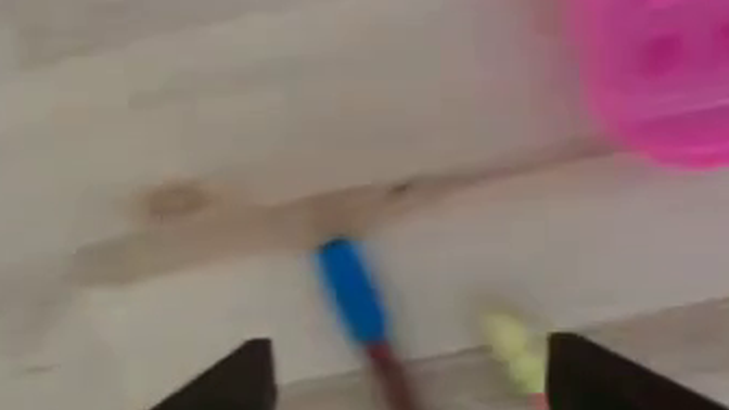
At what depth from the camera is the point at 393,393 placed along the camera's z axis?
0.18 metres

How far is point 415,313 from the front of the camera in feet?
0.58

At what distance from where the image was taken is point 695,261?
17.0 centimetres

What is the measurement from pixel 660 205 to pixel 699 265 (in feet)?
0.06

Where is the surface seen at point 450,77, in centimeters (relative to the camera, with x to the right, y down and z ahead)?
(2.0, -3.0, 16.6)

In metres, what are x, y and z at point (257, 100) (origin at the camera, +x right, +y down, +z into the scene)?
(-0.026, -0.025, 0.170)

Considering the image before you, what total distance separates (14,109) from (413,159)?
0.331 ft

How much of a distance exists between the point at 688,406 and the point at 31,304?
16.4 cm

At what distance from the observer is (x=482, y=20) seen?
0.534 ft

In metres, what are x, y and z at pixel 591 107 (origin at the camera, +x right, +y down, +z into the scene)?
(0.052, -0.022, 0.163)

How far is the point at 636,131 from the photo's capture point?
0.16 meters

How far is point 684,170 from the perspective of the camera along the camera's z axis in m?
0.17

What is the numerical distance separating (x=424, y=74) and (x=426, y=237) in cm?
3.9

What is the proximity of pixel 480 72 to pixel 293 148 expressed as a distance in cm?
4.8

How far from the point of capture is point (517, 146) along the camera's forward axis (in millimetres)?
167

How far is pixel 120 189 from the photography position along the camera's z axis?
177 millimetres

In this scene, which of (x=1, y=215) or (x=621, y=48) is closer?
(x=621, y=48)

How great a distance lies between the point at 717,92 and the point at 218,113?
115 millimetres

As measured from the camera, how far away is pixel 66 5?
16.9cm
